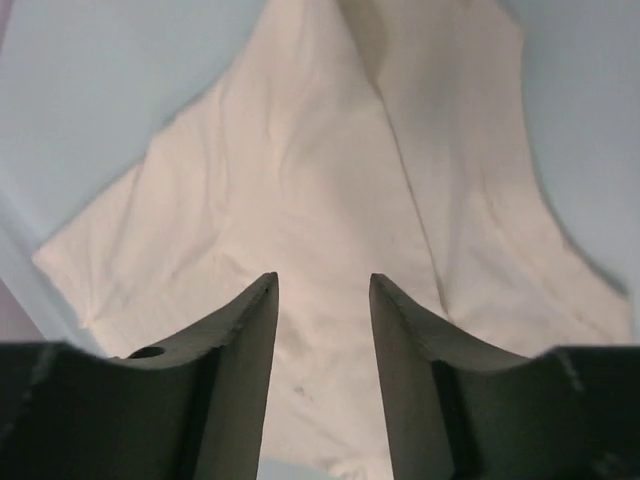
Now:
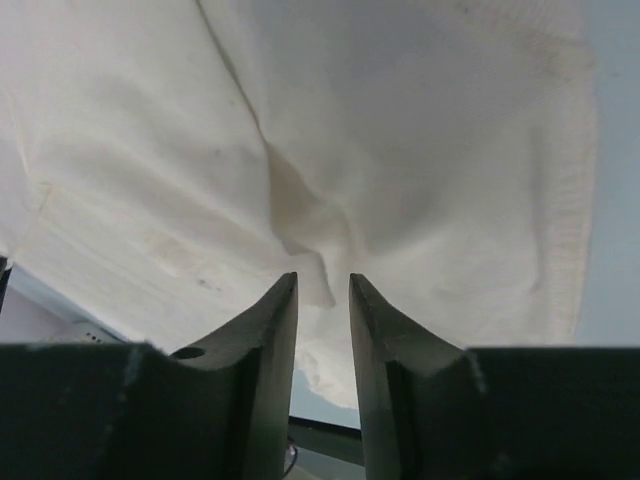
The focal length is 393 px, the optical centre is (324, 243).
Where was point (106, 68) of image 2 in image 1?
[333, 259]
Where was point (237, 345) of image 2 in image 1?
on the gripper
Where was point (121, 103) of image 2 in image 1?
[330, 277]
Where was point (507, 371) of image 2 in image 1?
on the gripper
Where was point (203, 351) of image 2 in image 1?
on the gripper
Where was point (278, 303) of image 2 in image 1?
on the gripper
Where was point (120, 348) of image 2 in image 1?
on the gripper
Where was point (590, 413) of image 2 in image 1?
on the gripper
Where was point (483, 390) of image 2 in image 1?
on the gripper
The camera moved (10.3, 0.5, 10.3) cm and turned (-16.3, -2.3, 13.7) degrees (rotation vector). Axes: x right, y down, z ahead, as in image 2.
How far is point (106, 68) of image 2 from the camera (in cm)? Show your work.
Match in image 1: (333, 259)
Lens distortion: small
With the camera's turn undone = (333, 259) rotated by (16.3, 2.3, -13.7) degrees = (339, 142)
Shift in x = 339 - 106 = 233 px
Pixels from centre = 339 - 324 = 15 px
Depth = (focal length × move right - pixels from centre × move ahead) / shift = (393 × 10.3 - 15 × 10.3) / 233 = (4047.9 - 154.5) / 233 = 3893.4 / 233 = 16.7 cm
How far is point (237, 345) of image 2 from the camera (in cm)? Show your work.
Match in image 1: it moves with the camera, so can't triangulate
Depth by eye ≈ 7.7 cm
